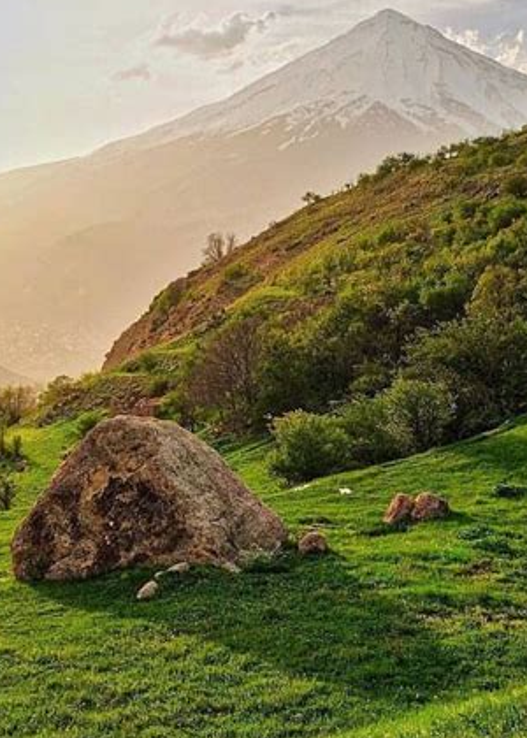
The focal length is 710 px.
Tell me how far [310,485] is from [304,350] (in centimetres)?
2336

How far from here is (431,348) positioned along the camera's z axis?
40858mm

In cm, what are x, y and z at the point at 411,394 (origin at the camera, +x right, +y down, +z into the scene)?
(773, 139, 3763)

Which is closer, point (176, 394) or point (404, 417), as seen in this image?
point (404, 417)

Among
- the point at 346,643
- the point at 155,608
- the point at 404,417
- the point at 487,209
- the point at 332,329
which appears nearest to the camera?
the point at 346,643

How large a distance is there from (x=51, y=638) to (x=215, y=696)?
19.1 feet

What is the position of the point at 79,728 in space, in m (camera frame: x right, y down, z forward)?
(-3.47, 6.80, 12.82)

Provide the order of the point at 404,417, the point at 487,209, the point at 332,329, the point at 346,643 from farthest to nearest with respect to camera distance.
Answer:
the point at 487,209 → the point at 332,329 → the point at 404,417 → the point at 346,643

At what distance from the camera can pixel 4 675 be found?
51.6 ft

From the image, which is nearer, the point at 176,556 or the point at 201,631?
the point at 201,631

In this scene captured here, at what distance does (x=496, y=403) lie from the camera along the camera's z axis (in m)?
40.0

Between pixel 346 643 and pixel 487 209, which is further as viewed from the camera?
pixel 487 209

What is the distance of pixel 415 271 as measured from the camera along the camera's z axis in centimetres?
6770

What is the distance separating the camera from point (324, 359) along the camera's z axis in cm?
5638

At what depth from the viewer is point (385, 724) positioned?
38.0ft

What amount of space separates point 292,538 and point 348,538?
206 centimetres

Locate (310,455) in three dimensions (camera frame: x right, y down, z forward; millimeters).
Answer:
(2465, 4690, 37919)

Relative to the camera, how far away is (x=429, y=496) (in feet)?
86.9

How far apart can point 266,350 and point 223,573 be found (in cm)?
3661

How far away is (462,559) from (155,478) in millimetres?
9800

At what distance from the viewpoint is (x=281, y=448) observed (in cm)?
3918

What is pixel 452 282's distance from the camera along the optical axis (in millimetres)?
58933

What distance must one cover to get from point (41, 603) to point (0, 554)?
1282 cm
